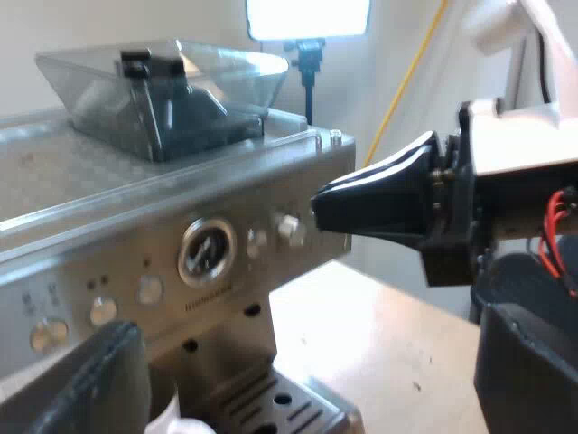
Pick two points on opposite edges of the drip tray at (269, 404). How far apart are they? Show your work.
True size ≈ 13.0 cm
Edge pixels: (211, 400), (341, 400)
Size in pixels = 341 - 211 = 130 px
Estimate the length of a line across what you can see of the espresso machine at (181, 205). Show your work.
True size ≈ 35.4 cm
Edge pixels: (181, 40), (181, 408)
Size in pixels = 408 - 40 = 368 px
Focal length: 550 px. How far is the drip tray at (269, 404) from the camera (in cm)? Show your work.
Distance = focal length · true size / size in pixels = 550 · 13.0 / 130 = 55.0 cm
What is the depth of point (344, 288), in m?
0.843
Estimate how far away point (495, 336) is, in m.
0.111
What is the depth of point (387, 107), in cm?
144.2
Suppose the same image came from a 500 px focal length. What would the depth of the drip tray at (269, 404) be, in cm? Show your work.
Distance = focal length · true size / size in pixels = 500 · 13.0 / 130 = 50.0 cm
